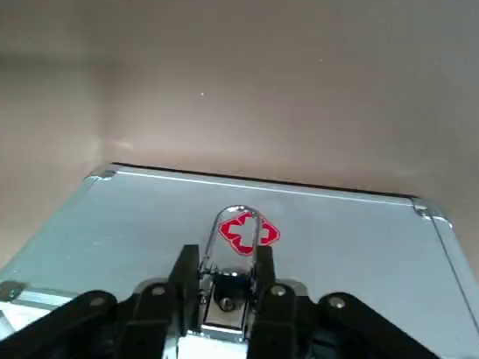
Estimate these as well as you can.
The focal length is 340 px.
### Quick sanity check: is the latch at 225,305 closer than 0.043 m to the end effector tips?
yes

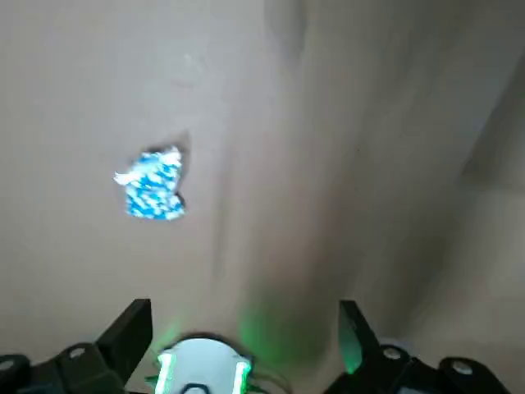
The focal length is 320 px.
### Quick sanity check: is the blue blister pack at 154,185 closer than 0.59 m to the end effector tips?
yes

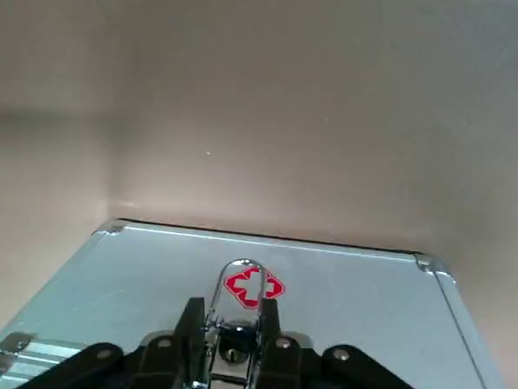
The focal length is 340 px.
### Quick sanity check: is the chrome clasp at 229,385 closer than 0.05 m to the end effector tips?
yes

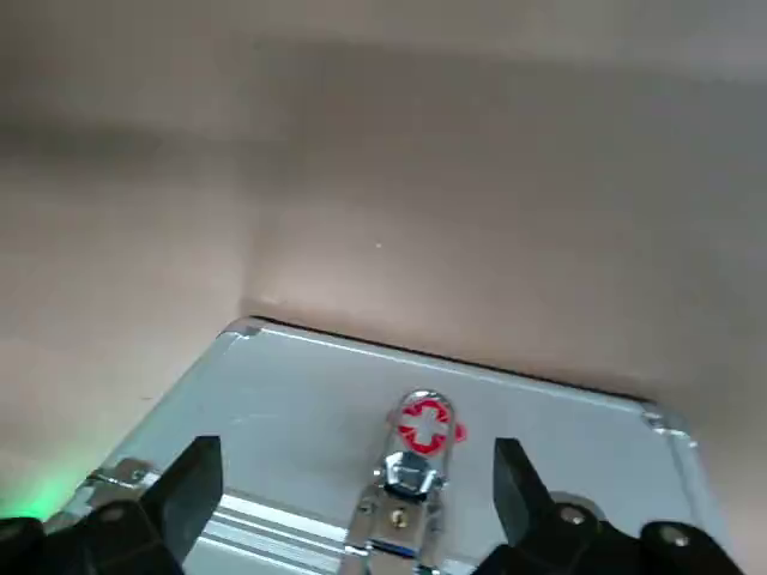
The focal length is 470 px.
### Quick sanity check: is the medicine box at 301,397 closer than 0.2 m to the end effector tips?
yes

